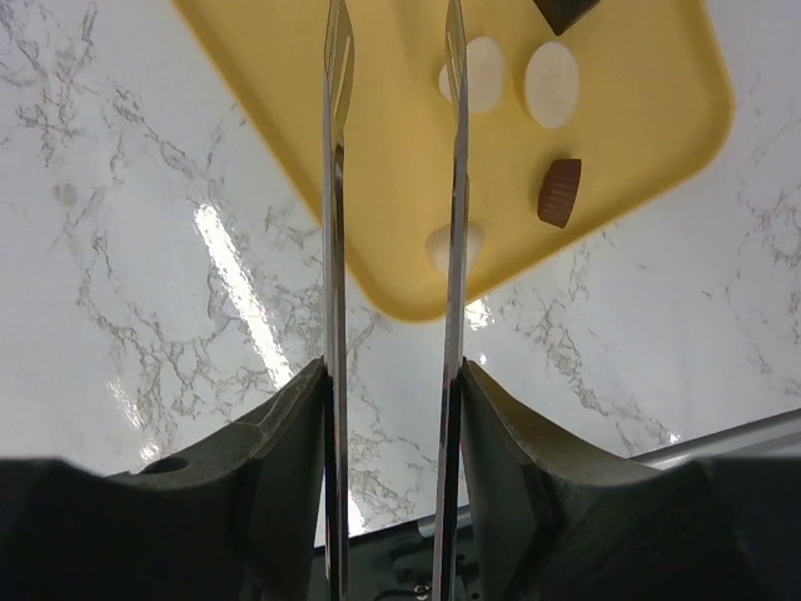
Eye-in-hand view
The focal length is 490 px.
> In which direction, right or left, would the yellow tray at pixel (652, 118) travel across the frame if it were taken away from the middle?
right
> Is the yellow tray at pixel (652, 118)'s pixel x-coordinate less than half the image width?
no
